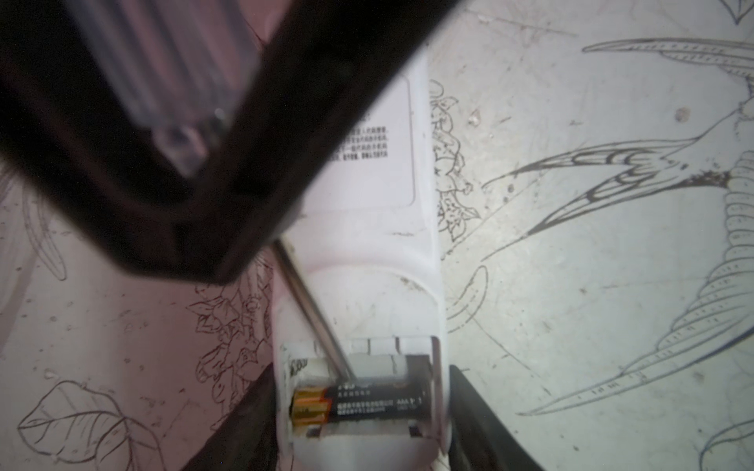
<question>How much space is there between your fingertips and the battery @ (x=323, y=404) in cm?</question>
<answer>It measures 1.6 centimetres.</answer>
